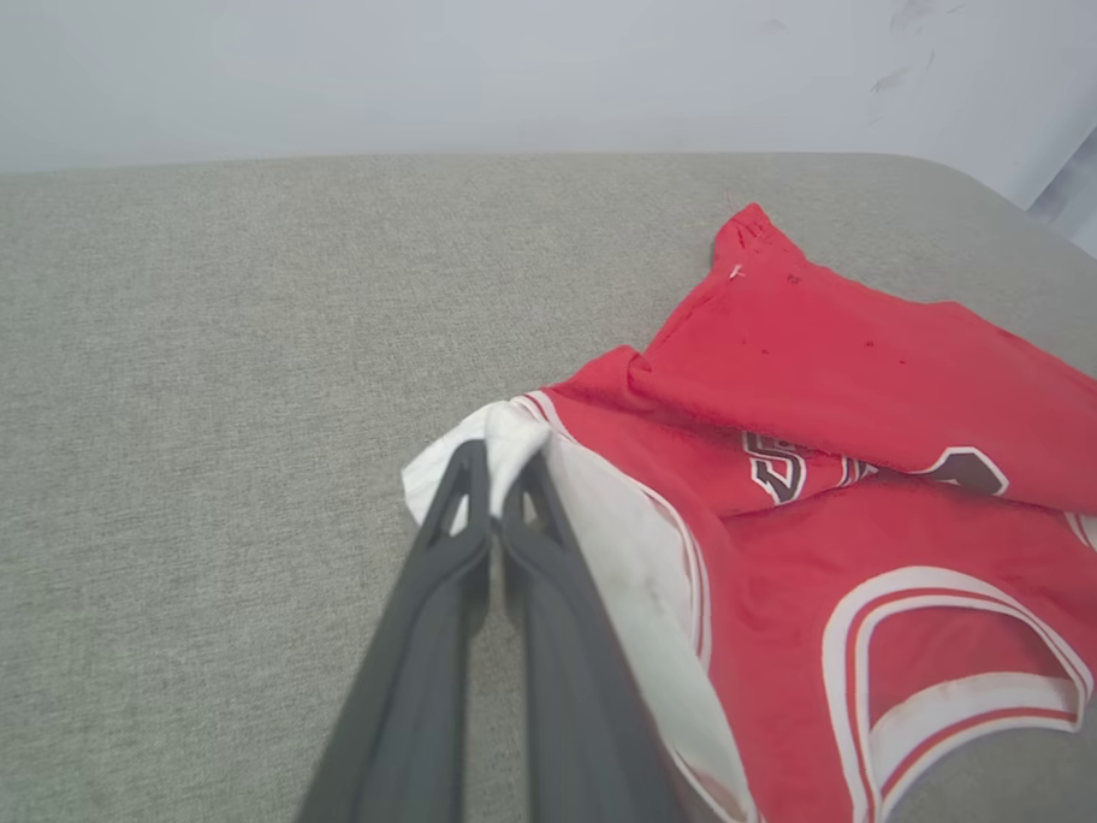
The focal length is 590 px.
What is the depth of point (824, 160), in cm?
54.7
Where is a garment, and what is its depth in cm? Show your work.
Position in the image: (891, 533)
Edge pixels: (658, 334), (1057, 728)
Size in pixels = √((1057 - 658)² + (728 - 334)²) = 561 px
Physical size ≈ 23.5 cm
Depth = focal length · physical size / size in pixels = 590 · 23.5 / 561 = 24.7 cm
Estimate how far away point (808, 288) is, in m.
0.351
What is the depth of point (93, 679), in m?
0.180
